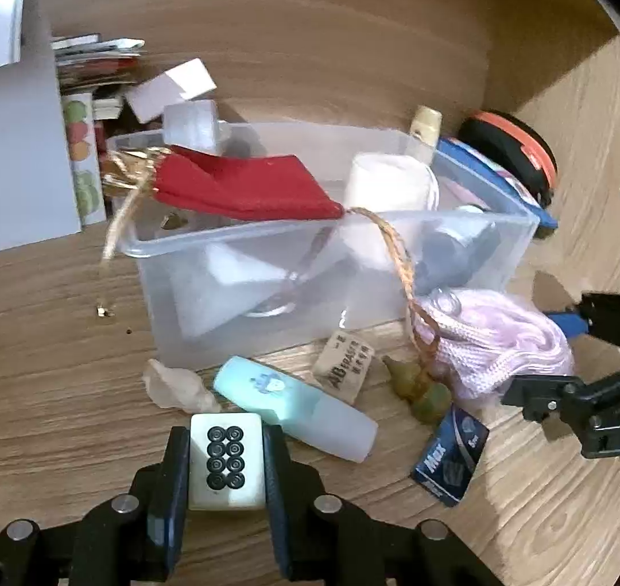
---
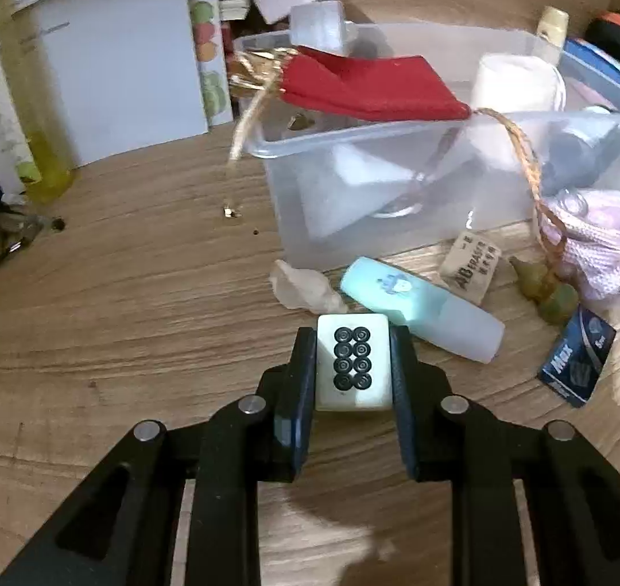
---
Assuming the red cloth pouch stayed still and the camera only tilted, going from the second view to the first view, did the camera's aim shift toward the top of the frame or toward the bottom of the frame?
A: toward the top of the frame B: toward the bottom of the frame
A
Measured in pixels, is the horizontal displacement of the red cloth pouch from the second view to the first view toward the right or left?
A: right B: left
B
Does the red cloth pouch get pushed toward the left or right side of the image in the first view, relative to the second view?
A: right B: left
B
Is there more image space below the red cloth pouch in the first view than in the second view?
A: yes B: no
B
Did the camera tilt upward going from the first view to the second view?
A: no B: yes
A
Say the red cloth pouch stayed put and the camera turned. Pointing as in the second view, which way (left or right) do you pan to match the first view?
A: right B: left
A
